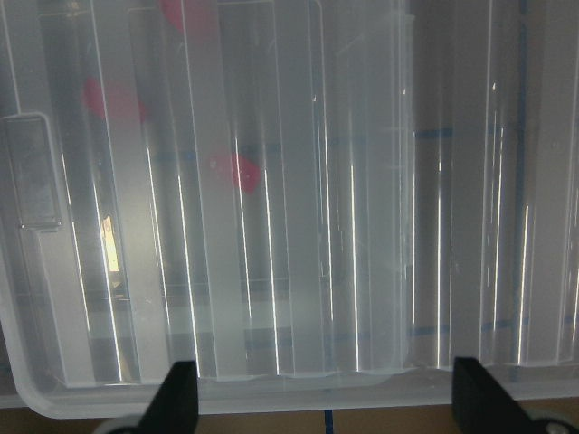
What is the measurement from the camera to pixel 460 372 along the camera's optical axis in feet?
0.45

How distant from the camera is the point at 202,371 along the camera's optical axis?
0.34m

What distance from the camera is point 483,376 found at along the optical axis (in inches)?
5.07

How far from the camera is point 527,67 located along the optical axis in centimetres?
29.5

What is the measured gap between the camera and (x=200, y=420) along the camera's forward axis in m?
0.47

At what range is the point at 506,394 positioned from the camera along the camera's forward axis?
11.9 cm

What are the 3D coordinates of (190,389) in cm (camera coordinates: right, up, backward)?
(-3.4, -5.8, -13.7)

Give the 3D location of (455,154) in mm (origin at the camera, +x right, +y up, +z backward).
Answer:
(118, 44, -306)

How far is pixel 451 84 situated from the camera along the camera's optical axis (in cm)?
29.8

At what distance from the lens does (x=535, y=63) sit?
0.966 feet

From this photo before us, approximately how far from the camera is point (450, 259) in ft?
1.04
